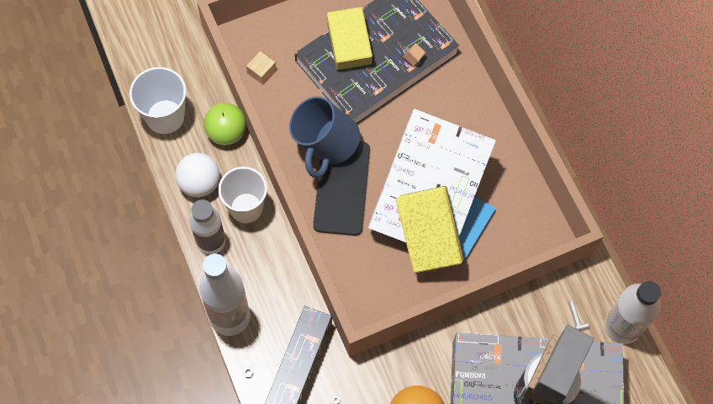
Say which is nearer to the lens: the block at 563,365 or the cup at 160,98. The nearer one is the block.
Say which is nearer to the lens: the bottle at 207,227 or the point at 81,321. The nearer one is the bottle at 207,227.
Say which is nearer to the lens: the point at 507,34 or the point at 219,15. The nearer one is the point at 219,15.
